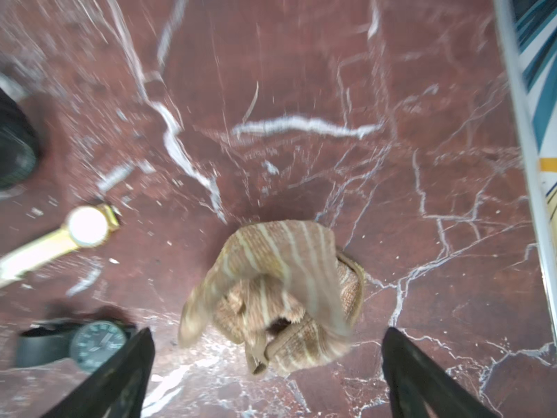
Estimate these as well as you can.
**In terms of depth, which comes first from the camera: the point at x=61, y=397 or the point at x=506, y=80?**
the point at x=61, y=397

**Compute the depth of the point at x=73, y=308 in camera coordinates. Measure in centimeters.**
approximately 19.2 cm

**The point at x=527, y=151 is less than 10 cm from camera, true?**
no

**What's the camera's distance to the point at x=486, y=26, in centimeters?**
approximately 22.2 cm

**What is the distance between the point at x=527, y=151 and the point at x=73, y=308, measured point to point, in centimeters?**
approximately 42.5 cm

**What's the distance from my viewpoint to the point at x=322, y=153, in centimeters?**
approximately 20.9 cm

